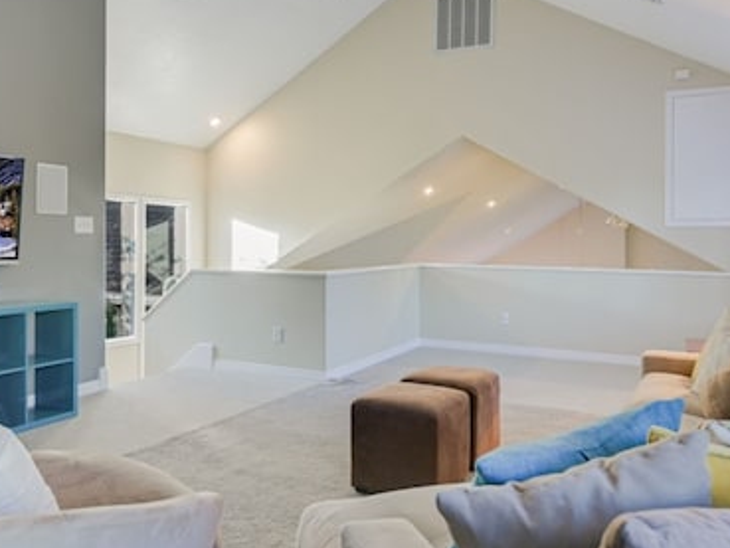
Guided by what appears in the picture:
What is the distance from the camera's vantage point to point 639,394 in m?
3.18

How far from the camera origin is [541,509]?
37.8 inches

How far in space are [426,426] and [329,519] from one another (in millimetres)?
1144

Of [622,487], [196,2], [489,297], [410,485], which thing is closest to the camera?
[622,487]

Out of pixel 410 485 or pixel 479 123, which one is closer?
pixel 410 485

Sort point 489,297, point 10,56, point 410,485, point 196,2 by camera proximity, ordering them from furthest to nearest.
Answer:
point 489,297 > point 196,2 > point 10,56 > point 410,485

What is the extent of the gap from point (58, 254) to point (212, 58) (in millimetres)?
2677

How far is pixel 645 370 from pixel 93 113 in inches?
161

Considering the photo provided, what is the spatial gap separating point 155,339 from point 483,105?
3.80 metres

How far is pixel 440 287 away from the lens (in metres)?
7.13

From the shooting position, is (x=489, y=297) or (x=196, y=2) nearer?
(x=196, y=2)

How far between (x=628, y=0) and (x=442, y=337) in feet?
12.0

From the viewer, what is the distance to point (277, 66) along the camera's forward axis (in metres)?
7.01

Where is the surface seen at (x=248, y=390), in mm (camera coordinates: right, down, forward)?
(-879, 870, 5116)

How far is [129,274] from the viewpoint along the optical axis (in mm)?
7822

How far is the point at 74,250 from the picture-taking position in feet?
15.8

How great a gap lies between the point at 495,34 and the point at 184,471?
4.83 m

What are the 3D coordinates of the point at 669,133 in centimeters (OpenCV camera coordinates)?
(255, -118, 566)

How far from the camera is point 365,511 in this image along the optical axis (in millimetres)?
1823

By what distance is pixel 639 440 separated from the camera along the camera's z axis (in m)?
1.33

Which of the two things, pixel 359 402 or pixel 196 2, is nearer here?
pixel 359 402

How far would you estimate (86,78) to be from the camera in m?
4.79

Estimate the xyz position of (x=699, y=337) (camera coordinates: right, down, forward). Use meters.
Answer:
(2.84, 0.53, 5.85)
